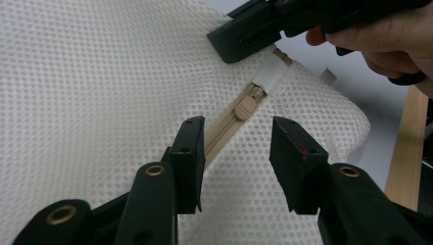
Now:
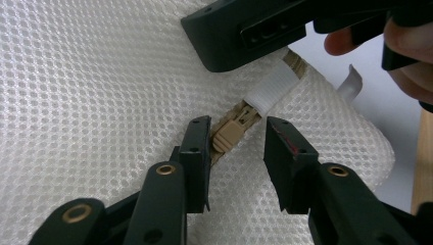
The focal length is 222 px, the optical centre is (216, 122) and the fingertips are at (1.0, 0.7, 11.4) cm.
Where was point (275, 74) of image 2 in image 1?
[271, 62]
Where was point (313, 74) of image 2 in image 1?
[297, 64]
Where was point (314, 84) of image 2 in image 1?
[300, 71]
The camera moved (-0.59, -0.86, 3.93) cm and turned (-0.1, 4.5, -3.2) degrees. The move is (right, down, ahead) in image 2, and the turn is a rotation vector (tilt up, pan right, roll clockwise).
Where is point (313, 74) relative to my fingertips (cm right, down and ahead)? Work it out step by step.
Match in image 1: (297, 64)
Lens distortion: small
With the camera's turn undone = (297, 64) rotated by (0.1, -4.5, 3.2) degrees = (281, 69)
Shift in x = 281 - 313 = -32 px
Pixels from centre = 281 - 216 = 65 px
Depth = (focal length * move right - pixels from centre * move ahead) / shift = (222 * (-0.59) - 65 * 3.93) / (-32) = (-130.98 - 255.45) / (-32) = -386.43 / (-32) = 12.1 cm
Right of the camera = (x - centre x) * depth / focal length = (313 - 216) * 12.1 / 222 = 5.3 cm
Down from the camera = (y - centre y) * depth / focal length = (74 - 122) * 12.1 / 222 = -2.6 cm
Offset = (right, down, depth) - fingertips = (5.3, -2.6, 12.1) - (1.0, 0.7, 11.4) = (4.3, -3.3, 0.7) cm
If I closed now, would that point be between the fingertips? no
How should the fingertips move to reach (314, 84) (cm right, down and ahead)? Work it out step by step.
Match in image 1: (300, 71)
Lens distortion: small
With the camera's turn undone = (300, 71) rotated by (0.1, -4.5, 3.2) degrees = (283, 76)
Shift in x = 283 - 314 = -31 px
Pixels from centre = 283 - 216 = 67 px
Depth = (focal length * move right - pixels from centre * move ahead) / shift = (222 * (-0.59) - 67 * 3.93) / (-31) = (-130.98 - 263.31) / (-31) = -394.29 / (-31) = 12.7 cm
Right of the camera = (x - centre x) * depth / focal length = (314 - 216) * 12.7 / 222 = 5.6 cm
Down from the camera = (y - centre y) * depth / focal length = (84 - 122) * 12.7 / 222 = -2.2 cm
Offset = (right, down, depth) - fingertips = (5.6, -2.2, 12.7) - (1.0, 0.7, 11.4) = (4.6, -2.9, 1.3) cm
If I closed now, would that point be between the fingertips? no
